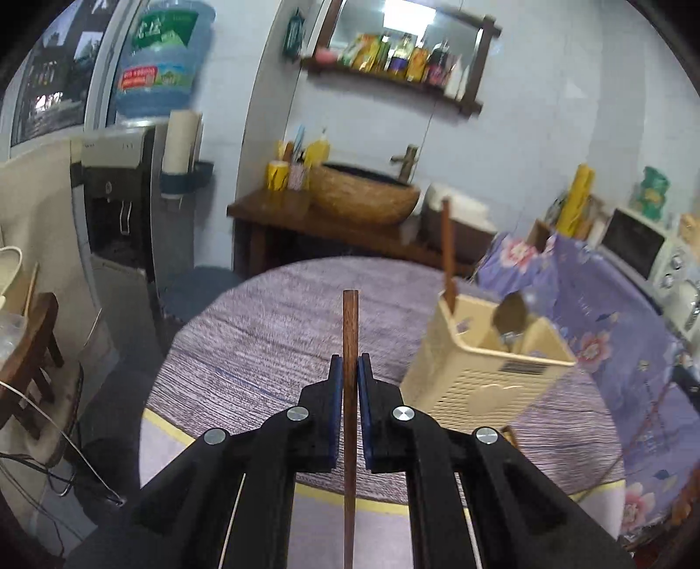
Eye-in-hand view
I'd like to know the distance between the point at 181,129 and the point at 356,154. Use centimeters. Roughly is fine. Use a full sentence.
From the point at 181,129 to the point at 356,154 it is 75cm.
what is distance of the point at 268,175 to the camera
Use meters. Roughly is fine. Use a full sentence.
The point at 268,175 sits 0.95m from the camera.
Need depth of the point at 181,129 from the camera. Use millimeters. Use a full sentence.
The distance between the lens and the point at 181,129 is 470mm.
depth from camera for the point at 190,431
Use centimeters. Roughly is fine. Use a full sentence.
Along the camera's viewing axis, the point at 190,431 is 20cm out.
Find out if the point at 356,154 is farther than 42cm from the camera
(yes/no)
yes
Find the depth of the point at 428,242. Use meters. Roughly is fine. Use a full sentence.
Relative to the camera, the point at 428,242 sits at a depth of 0.79m.
